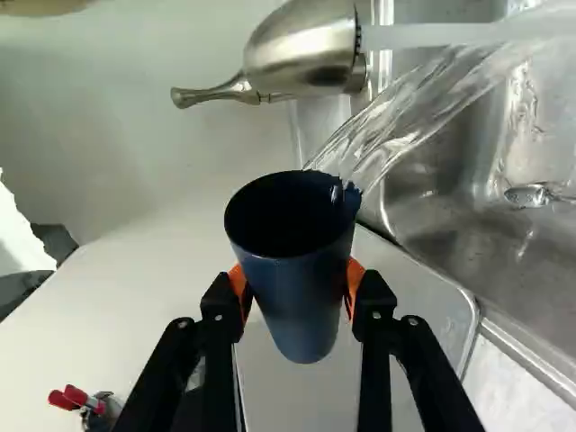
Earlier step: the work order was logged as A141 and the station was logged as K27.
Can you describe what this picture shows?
A black gripper with orange pads holds a dark blue cup beside a metal sink with a faucet.

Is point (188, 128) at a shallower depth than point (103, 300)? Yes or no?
yes

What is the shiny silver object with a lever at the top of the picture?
A faucet

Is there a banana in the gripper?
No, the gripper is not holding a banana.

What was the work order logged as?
A141

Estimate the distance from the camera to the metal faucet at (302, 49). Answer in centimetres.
11.4 centimetres

